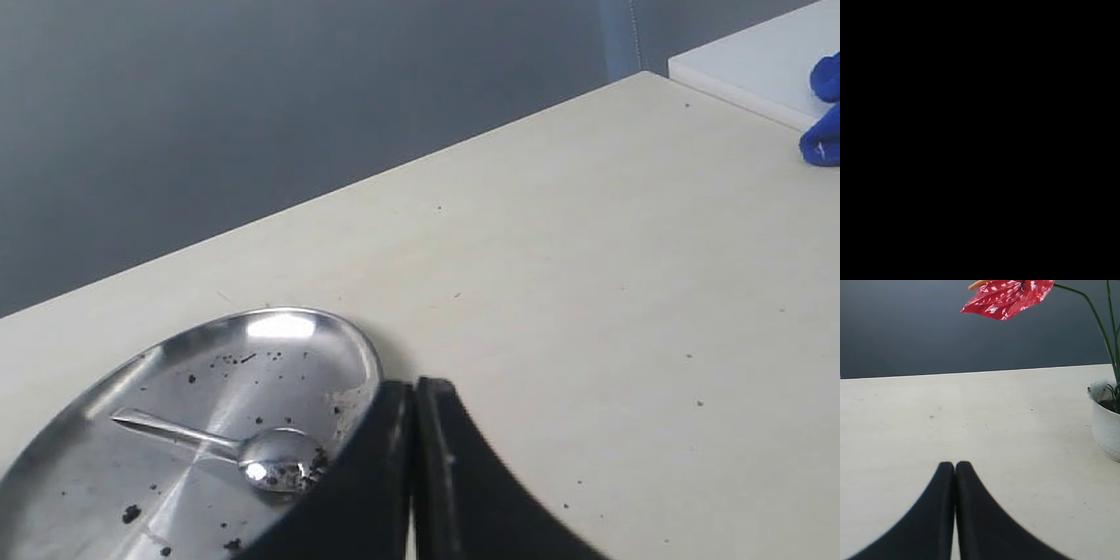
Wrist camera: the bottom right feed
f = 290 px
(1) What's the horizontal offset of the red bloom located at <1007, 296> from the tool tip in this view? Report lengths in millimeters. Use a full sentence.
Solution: Seen from the wrist camera, the red bloom located at <1007, 296> is offset from the fingertips by 62 mm to the right.
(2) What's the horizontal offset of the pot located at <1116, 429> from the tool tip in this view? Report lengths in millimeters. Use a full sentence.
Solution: Seen from the wrist camera, the pot located at <1116, 429> is offset from the fingertips by 223 mm to the right.
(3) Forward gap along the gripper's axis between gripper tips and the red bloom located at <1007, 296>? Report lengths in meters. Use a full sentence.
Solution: The forward offset of the red bloom located at <1007, 296> from the gripper's fingertips along the gripper's axis is 0.25 m.
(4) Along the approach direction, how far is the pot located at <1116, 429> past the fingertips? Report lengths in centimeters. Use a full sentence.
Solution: Only counting the approach direction, the pot located at <1116, 429> is forward of the fingertip plane by 26 cm.
